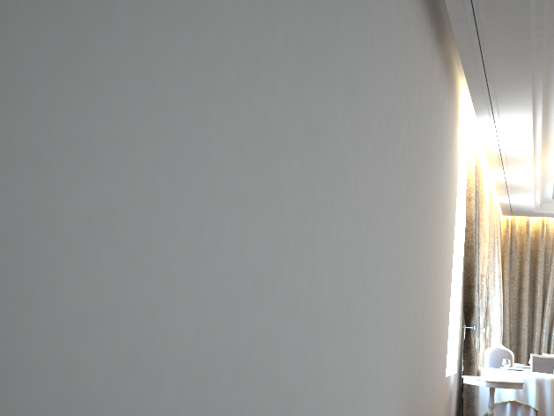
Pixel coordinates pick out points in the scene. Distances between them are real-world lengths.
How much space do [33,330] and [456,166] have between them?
28.9 feet

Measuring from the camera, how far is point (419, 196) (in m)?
7.17

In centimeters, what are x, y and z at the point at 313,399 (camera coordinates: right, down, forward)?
(19, 99, 401)

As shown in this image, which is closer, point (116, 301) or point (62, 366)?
point (62, 366)

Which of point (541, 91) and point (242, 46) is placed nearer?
point (242, 46)

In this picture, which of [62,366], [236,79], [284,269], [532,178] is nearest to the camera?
[62,366]

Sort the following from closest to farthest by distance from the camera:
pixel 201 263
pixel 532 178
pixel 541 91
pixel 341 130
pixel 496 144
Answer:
1. pixel 201 263
2. pixel 341 130
3. pixel 541 91
4. pixel 496 144
5. pixel 532 178

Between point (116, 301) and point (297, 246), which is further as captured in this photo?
point (297, 246)

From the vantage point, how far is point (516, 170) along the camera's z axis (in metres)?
12.8

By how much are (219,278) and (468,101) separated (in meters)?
8.92

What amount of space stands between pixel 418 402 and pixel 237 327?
5.20 metres

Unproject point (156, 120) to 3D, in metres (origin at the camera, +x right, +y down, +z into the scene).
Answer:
(-0.35, -0.25, 2.28)

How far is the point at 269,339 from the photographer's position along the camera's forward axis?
3.31m

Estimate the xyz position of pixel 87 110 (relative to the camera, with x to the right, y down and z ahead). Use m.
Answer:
(-0.47, -0.24, 1.94)

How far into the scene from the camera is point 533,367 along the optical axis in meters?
13.0

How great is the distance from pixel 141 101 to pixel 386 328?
13.2ft

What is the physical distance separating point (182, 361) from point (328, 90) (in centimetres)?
198

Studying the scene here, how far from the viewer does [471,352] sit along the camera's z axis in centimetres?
1161

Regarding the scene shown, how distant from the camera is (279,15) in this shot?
10.8 ft

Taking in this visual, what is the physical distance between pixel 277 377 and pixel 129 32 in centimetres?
183

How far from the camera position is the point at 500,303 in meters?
15.9

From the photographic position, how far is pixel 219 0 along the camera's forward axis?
8.82 feet

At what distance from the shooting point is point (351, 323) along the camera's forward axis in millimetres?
4762
